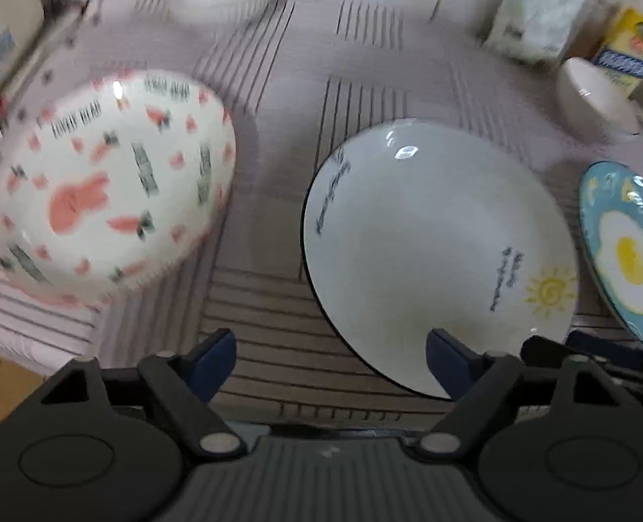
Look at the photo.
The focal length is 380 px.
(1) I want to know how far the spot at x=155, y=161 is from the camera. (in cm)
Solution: 26.1 cm.
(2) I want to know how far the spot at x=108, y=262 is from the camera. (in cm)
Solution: 22.6 cm.
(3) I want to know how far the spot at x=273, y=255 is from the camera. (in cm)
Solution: 24.7 cm.
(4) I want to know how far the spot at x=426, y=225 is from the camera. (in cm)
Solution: 26.9 cm.
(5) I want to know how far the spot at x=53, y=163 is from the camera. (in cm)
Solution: 24.8 cm.
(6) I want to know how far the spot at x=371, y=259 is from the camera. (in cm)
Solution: 24.8 cm.
